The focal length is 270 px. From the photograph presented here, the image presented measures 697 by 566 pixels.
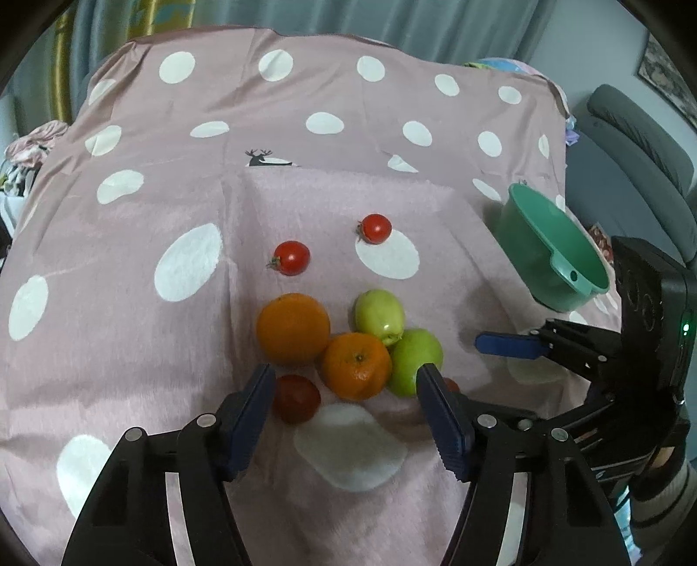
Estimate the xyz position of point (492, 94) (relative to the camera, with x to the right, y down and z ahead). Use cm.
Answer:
(38.1, -53.1, 47.2)

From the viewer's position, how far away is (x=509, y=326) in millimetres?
224

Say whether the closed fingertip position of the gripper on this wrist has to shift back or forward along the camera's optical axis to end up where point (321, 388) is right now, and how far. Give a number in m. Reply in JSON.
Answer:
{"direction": "forward", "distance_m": 0.037}

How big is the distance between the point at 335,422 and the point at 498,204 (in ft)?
1.49

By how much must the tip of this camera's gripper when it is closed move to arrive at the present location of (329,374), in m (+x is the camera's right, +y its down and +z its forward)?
(-0.010, 0.010, 0.022)

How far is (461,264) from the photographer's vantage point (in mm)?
269

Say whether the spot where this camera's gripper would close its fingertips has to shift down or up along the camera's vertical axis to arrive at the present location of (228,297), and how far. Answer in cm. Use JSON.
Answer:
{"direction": "up", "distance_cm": 3.5}

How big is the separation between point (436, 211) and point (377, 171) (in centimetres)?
10.2

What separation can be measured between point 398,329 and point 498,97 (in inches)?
28.28

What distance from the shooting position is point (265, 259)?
0.21 meters

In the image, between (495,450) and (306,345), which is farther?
(306,345)

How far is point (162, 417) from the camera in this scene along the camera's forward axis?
0.12 metres

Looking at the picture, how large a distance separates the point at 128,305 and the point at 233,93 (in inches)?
16.70

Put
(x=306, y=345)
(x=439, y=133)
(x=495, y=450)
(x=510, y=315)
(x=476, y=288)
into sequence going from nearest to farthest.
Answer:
1. (x=495, y=450)
2. (x=306, y=345)
3. (x=510, y=315)
4. (x=476, y=288)
5. (x=439, y=133)

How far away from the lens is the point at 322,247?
0.24 metres

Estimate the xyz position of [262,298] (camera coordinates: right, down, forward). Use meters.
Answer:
(-0.063, 0.001, 0.194)

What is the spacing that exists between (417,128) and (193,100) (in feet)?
1.47

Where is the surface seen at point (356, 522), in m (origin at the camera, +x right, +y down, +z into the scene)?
(0.005, 0.116, 0.101)

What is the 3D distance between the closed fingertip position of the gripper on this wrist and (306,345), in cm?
3.3

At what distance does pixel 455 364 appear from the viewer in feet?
0.67

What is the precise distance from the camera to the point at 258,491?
0.10m

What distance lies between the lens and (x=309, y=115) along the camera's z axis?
0.41m

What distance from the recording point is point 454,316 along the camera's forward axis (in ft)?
0.77

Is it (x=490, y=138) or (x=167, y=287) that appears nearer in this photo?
(x=167, y=287)

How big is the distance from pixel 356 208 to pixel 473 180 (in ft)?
1.04

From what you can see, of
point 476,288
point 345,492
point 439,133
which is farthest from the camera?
point 439,133

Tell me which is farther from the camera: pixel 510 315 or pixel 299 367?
pixel 510 315
